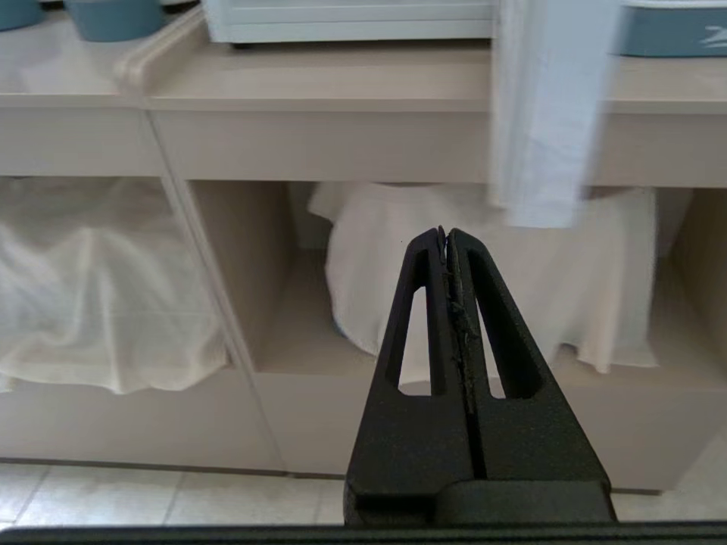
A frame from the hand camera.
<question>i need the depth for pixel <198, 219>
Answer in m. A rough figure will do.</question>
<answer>Somewhere near 0.66 metres.</answer>
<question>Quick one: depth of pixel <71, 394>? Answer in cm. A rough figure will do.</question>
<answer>Roughly 97 centimetres from the viewpoint.</answer>
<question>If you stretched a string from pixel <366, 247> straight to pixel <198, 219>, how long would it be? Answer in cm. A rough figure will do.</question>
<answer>Around 24 centimetres.</answer>
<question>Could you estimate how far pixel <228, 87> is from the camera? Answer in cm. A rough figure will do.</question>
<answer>It's roughly 54 centimetres from the lens.</answer>
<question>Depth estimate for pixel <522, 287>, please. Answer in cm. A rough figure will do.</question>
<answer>Roughly 74 centimetres from the viewpoint.</answer>
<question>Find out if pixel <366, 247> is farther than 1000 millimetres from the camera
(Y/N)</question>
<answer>N</answer>
